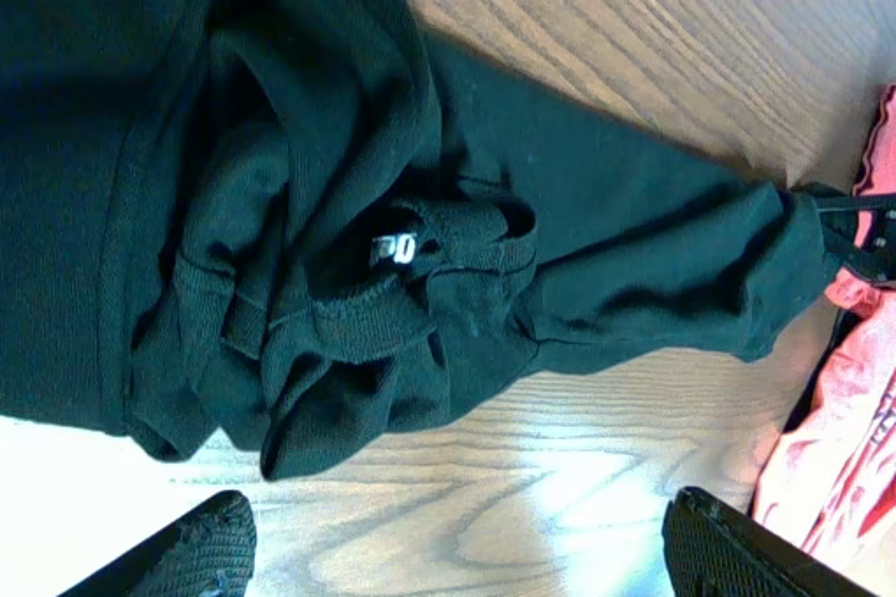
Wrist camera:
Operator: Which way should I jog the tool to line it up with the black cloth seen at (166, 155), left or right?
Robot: left
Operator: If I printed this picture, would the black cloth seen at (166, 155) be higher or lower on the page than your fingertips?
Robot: higher
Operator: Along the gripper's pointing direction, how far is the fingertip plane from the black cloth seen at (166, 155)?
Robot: 9.8cm
